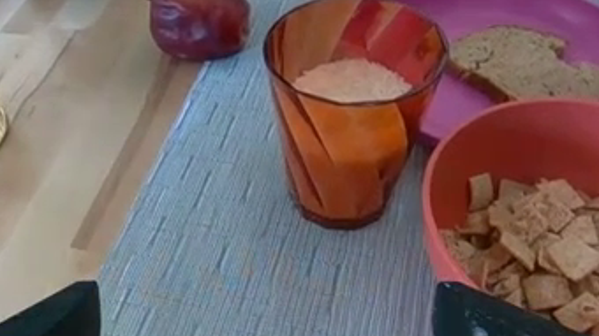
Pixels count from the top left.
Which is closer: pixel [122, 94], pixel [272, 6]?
pixel [122, 94]
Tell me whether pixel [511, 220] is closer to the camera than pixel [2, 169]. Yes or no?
Yes
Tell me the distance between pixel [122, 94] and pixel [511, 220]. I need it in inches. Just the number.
11.6
